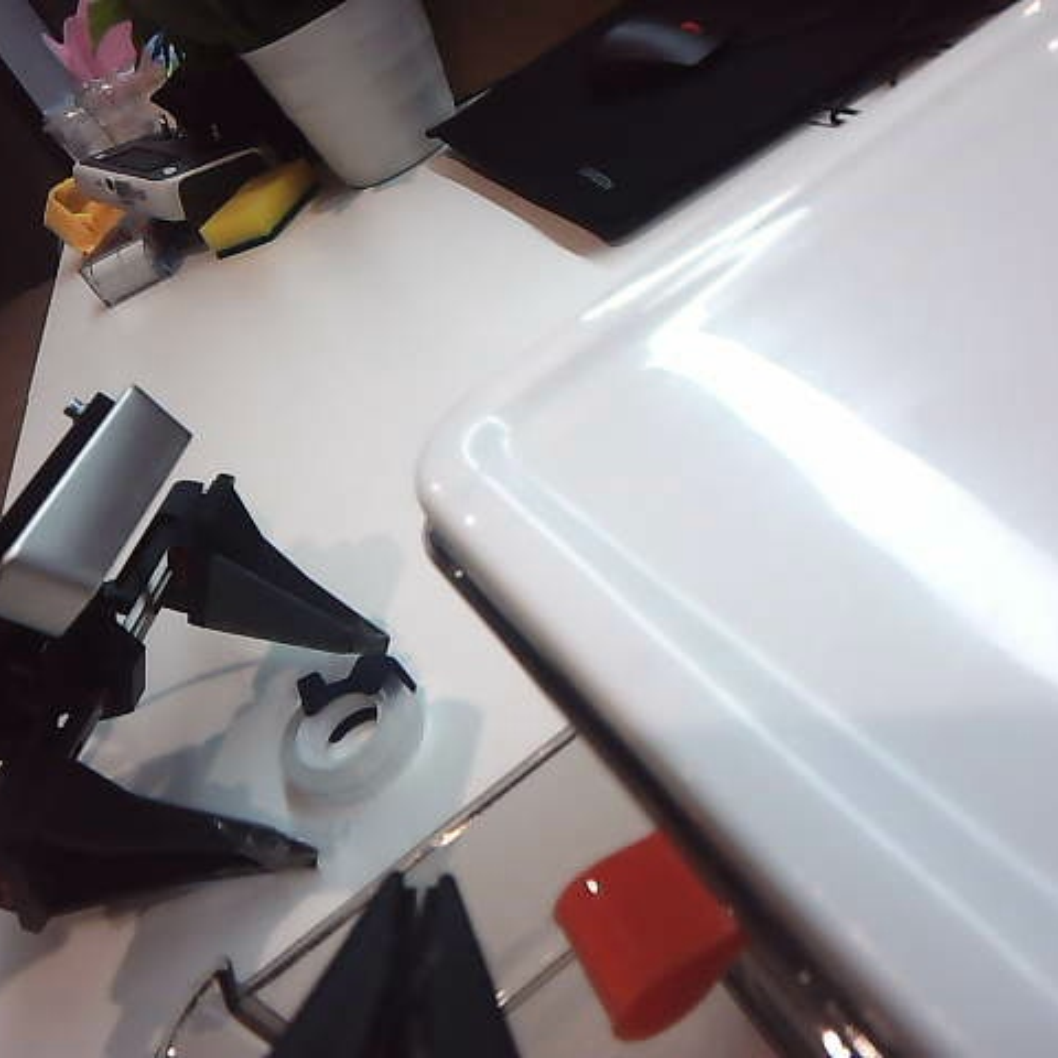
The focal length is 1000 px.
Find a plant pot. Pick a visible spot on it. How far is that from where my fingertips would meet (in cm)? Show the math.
Where the fingertips would meet: pixel (423, 916), depth ≈ 9.6 cm
Plant pot: pixel (355, 76), depth ≈ 80.9 cm
Forward = object depth − fingertip depth = 80.9 − 9.6 = 71.3 cm
Right of the fingertips ≈ -12.1 cm
Down from the fingertips ≈ -39.8 cm
Straight-line distance = √(forward² + right² + down²) = √(71.3² + (-12.1)² + (-39.8)²) = 82.5 cm
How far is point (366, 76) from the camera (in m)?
0.811
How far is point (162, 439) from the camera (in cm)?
28.3
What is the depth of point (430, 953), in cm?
8.5
